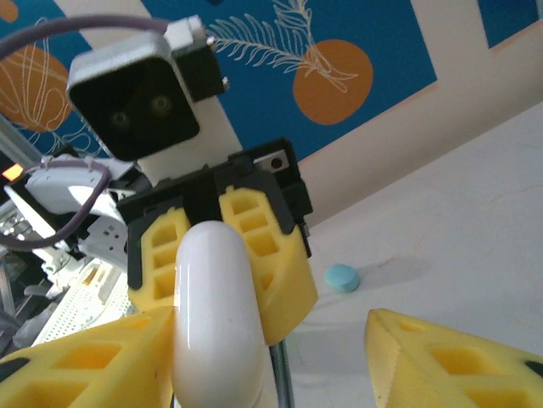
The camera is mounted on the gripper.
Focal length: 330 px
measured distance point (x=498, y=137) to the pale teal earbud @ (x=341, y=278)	423 mm.
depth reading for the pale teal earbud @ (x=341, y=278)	551 mm.
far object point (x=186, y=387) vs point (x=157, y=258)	Point (x=157, y=258).
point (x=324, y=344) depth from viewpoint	501 mm.
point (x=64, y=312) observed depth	887 mm.
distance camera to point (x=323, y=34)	619 mm.
